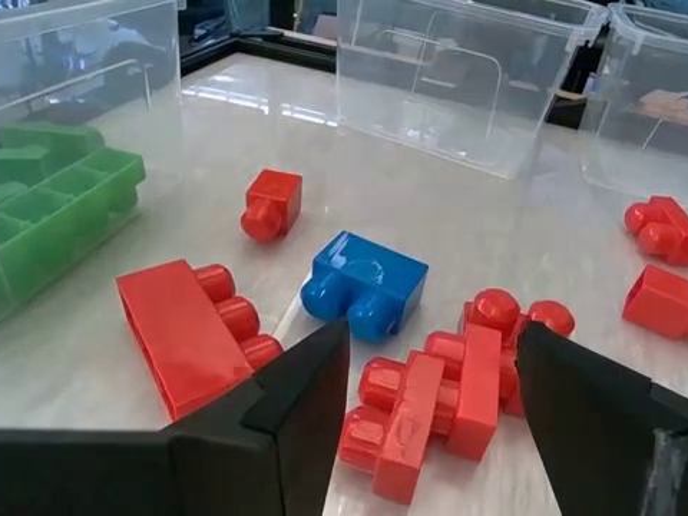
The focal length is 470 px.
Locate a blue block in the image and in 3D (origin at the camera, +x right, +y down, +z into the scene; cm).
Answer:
[364, 284], at (1.3, 1.6, 27.8)

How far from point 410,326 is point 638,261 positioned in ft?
0.751

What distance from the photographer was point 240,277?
32.2cm

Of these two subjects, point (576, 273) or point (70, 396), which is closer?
point (70, 396)

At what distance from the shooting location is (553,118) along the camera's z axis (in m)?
0.609

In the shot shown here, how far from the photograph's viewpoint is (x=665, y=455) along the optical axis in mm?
52

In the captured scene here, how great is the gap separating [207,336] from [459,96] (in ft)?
1.092

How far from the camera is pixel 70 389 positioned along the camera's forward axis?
24.6cm

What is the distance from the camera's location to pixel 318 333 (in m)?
0.098

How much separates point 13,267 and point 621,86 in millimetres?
485

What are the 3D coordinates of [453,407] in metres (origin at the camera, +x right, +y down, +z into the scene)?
(0.053, 0.073, 0.221)

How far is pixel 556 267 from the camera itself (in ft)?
1.193

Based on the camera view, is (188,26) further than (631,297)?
Yes

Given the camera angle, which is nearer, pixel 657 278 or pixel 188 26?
pixel 657 278

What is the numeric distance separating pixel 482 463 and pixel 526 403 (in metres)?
0.161

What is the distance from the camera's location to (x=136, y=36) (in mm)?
292

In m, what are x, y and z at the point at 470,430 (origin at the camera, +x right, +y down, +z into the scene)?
(0.060, 0.082, 0.215)

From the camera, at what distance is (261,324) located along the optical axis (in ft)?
0.951
